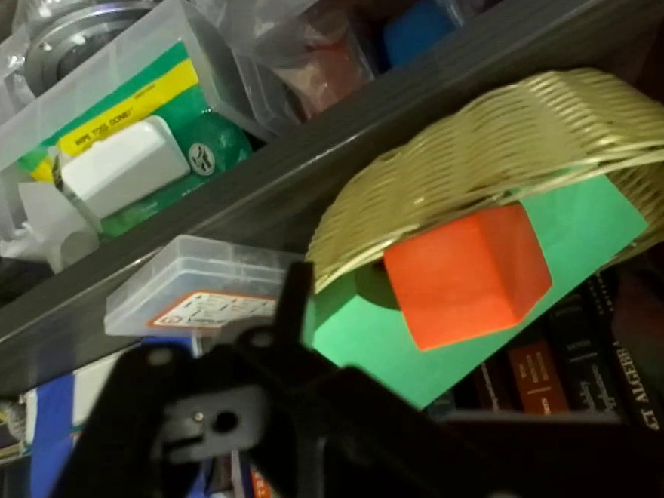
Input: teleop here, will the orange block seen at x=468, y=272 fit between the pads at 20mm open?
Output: No.
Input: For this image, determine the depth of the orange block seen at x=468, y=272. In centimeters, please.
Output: 17.6cm or so.
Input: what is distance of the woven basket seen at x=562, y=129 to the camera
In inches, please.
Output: I'd say 8.6in.
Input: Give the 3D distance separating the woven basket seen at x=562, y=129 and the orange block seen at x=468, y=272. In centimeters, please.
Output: Somewhere around 8.1cm.
